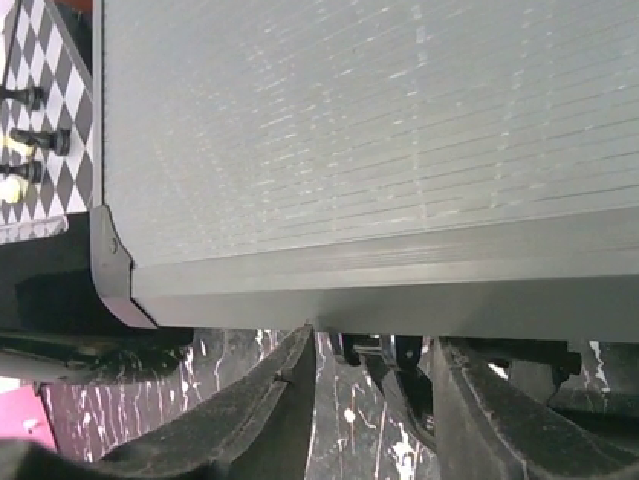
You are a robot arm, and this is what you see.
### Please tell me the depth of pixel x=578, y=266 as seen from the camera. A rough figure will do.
9 centimeters

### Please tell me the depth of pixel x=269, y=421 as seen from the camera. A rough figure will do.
9 centimeters

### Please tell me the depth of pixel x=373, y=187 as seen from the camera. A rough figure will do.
13 centimeters

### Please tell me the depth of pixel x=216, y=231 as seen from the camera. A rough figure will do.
18 centimeters

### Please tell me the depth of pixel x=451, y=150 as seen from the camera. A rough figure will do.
11 centimeters

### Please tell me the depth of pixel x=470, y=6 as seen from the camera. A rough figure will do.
11 centimeters

